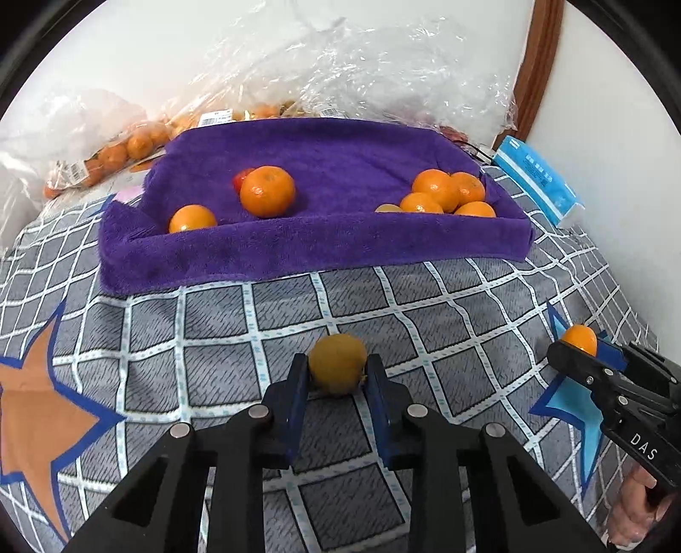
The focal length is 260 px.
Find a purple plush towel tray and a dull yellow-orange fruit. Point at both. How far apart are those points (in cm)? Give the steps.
Purple plush towel tray: pixel (323, 250), depth ≈ 15.4 cm
Dull yellow-orange fruit: pixel (337, 369), depth ≈ 10.8 cm
Difference across the image ≈ 5.8 cm
Depth difference = 15.4 - 10.8 = 4.6 cm
Distance = √(difference across the image² + depth difference²) = √(5.8² + 4.6²) = 7.4 cm
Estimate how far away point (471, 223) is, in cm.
17.2
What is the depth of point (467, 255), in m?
0.19
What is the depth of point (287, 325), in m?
0.14
